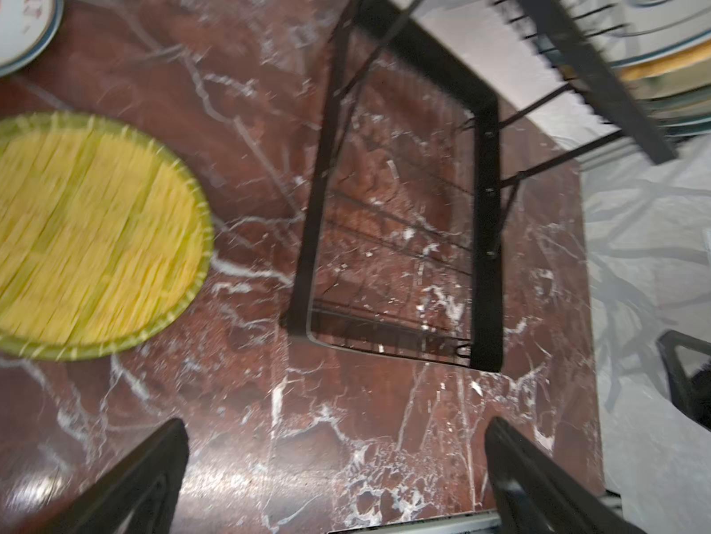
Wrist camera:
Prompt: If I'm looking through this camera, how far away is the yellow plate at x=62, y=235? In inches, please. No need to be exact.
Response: 9 in

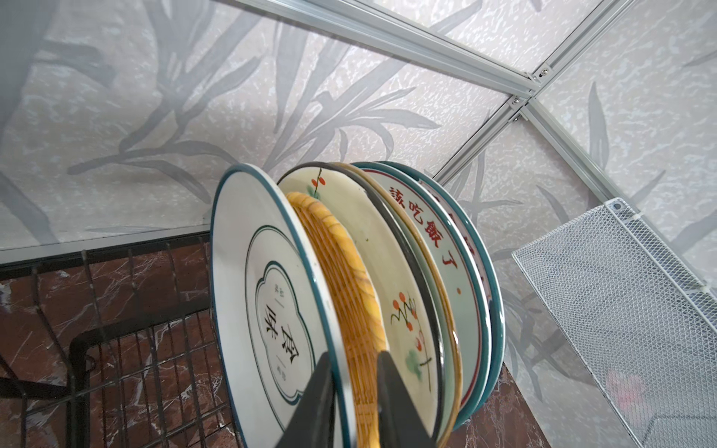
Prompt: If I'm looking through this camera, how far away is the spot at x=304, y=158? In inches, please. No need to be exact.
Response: 18 in

